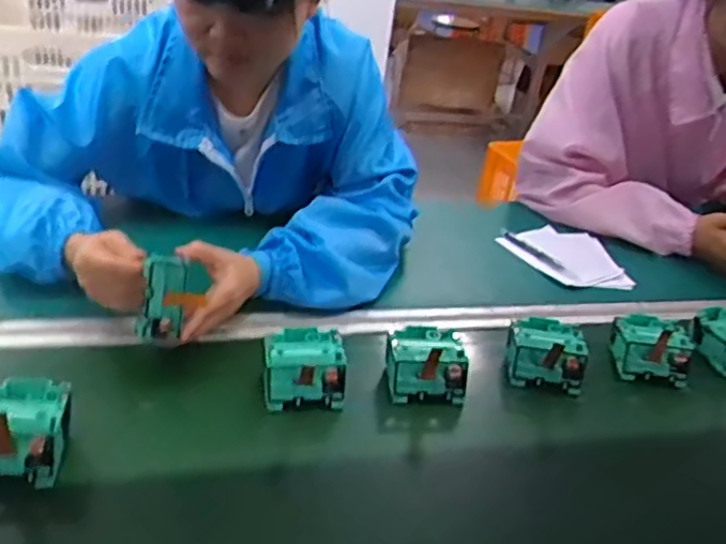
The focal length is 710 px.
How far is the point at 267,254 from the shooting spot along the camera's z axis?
757 mm

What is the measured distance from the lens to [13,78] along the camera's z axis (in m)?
1.37

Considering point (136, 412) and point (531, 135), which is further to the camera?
point (531, 135)

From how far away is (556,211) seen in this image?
39.82 inches

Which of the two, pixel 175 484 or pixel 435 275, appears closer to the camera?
pixel 175 484

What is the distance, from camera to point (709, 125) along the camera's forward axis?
1.02 metres

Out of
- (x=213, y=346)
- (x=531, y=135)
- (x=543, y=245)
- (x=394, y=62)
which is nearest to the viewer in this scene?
(x=213, y=346)

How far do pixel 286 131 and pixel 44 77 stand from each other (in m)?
0.80

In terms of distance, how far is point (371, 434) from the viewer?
2.026 ft

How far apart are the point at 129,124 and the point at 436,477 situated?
20.65 inches

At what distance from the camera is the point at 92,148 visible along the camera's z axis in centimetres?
82.5

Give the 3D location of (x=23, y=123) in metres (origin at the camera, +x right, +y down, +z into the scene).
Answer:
(-0.385, -0.168, 0.804)

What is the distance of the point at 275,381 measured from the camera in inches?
25.40

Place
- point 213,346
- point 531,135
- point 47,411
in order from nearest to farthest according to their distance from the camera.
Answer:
point 47,411 < point 213,346 < point 531,135

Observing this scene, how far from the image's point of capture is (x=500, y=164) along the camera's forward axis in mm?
2120

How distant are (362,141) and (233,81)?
6.66 inches

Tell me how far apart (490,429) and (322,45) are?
1.551ft

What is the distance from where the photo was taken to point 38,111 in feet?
2.65

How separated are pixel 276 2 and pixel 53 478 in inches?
17.47

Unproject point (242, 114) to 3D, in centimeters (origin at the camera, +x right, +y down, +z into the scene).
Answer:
(-14.2, -18.6, 83.9)

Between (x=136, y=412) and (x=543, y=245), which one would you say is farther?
(x=543, y=245)

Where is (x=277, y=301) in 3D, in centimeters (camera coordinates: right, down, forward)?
(-9.2, 3.2, 76.6)

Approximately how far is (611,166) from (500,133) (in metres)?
1.88
